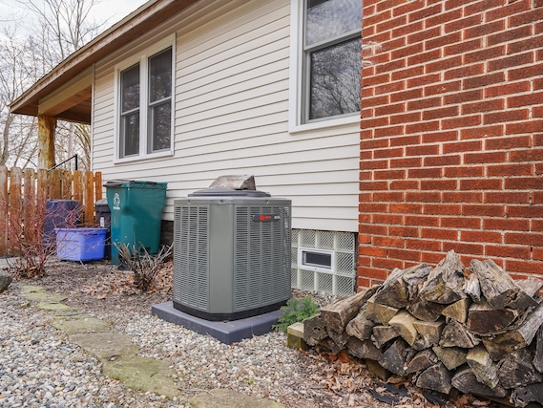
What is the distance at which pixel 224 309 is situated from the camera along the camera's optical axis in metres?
2.75

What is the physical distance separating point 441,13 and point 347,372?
208 centimetres

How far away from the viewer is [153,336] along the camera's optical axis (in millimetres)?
2713

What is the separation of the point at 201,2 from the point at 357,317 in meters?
4.74

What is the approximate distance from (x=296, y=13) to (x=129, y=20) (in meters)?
3.10

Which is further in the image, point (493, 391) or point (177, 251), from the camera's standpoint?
point (177, 251)

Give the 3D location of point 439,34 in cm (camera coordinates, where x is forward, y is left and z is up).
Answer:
(232, -98, 99)

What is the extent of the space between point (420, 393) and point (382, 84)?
1.82 meters

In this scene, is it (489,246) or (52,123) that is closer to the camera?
(489,246)

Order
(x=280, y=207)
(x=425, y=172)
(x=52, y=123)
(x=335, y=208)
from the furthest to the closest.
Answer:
(x=52, y=123), (x=335, y=208), (x=280, y=207), (x=425, y=172)

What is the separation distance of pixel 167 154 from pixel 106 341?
362cm

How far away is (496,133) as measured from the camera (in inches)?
82.0

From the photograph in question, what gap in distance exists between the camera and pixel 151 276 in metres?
3.96

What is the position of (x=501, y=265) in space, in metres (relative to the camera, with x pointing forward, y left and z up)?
(2.05, -1.19, -0.32)

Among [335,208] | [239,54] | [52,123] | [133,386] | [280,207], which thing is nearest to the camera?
[133,386]

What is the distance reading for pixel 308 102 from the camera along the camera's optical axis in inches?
157

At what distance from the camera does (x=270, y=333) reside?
9.03ft

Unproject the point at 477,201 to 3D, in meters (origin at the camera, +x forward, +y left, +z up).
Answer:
(2.14, -1.12, 0.02)

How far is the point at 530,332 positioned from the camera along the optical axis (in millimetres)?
1517

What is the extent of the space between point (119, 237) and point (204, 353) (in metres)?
3.37

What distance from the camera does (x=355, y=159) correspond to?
3456mm

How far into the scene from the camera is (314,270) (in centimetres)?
386

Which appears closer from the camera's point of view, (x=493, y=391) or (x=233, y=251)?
(x=493, y=391)
